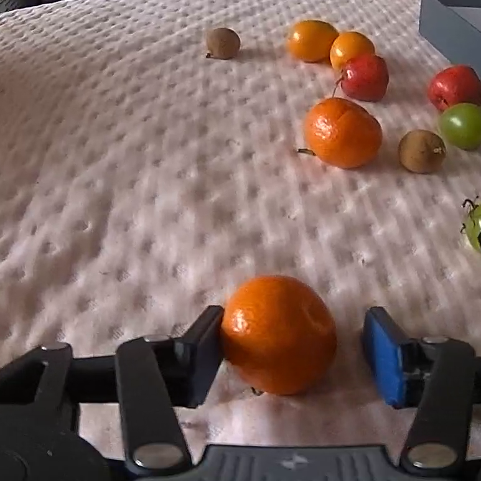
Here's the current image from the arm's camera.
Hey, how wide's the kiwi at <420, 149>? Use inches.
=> 1.0 inches
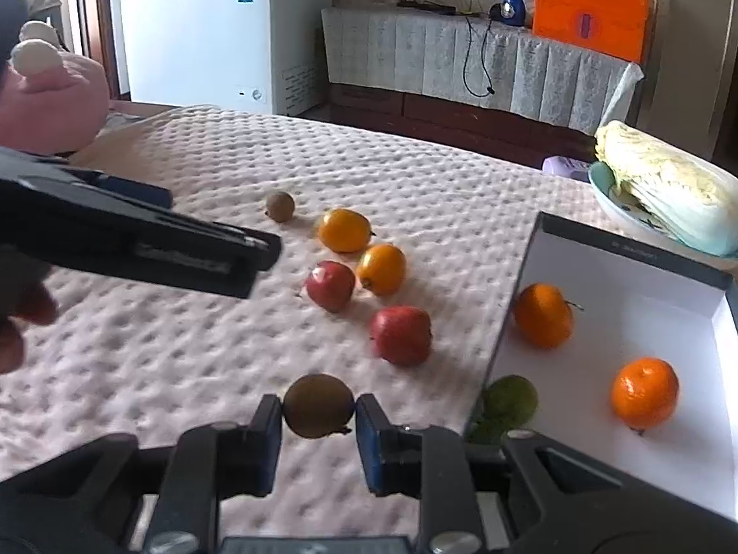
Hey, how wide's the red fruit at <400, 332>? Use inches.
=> 1.3 inches
